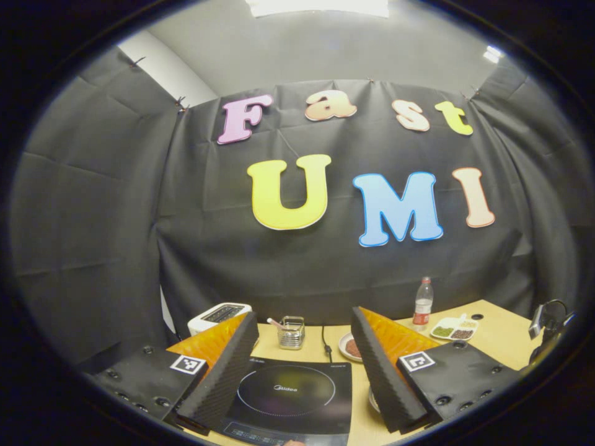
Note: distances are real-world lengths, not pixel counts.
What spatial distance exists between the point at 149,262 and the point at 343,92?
1416mm

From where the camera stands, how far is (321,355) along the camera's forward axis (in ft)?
1.657

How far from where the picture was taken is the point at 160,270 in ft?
2.701

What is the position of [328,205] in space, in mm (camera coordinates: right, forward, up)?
(122, 764, 76)

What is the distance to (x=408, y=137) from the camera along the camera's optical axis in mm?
752

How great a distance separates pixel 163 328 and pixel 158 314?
0.090 m

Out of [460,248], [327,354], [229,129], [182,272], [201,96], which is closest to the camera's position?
[327,354]

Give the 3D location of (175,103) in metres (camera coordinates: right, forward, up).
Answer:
(-0.888, 0.969, 0.998)

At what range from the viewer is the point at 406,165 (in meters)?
0.748

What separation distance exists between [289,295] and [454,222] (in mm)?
810

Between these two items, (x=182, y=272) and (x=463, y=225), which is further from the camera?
(x=182, y=272)

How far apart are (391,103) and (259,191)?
0.883 m

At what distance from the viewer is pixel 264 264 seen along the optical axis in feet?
2.562

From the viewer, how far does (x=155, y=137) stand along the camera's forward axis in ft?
2.731

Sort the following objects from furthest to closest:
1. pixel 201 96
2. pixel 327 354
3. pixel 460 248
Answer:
pixel 201 96 → pixel 460 248 → pixel 327 354

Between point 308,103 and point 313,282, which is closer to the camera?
point 313,282

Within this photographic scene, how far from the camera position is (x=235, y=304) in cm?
61.9

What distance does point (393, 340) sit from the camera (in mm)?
85

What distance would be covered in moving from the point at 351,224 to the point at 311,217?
159 millimetres

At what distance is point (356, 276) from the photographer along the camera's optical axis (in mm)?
731

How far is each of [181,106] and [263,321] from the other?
5.455 ft

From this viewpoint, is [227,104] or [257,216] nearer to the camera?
[257,216]

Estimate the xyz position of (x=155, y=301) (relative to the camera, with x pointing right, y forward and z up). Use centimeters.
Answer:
(-68.5, 69.4, -42.5)
